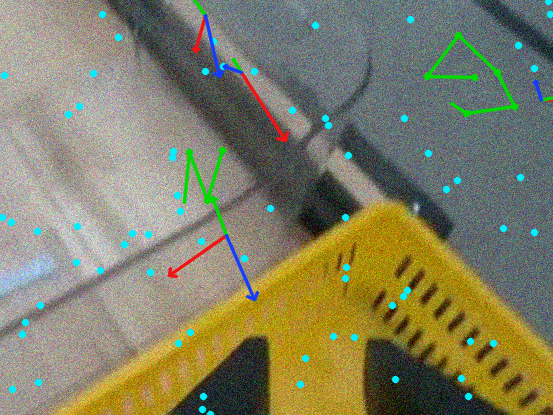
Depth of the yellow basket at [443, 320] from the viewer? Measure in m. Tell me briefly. The depth at the yellow basket at [443, 320] is 0.220 m.
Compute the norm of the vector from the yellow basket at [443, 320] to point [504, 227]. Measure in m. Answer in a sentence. The straight-line distance between the yellow basket at [443, 320] and point [504, 227] is 1.186 m.
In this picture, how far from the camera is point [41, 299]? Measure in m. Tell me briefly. Looking through the camera, point [41, 299] is about 0.242 m away.
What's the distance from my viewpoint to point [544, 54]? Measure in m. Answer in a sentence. The estimated depth of point [544, 54] from the camera is 1.677 m.
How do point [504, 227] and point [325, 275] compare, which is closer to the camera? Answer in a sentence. In the depth comparison of point [504, 227] and point [325, 275], the closer one is point [325, 275].
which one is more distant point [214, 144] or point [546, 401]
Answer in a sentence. From the camera's viewpoint, the farther of point [214, 144] and point [546, 401] is point [214, 144].
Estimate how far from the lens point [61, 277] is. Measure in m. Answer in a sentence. From the viewpoint of this photo, point [61, 277] is 0.249 m away.
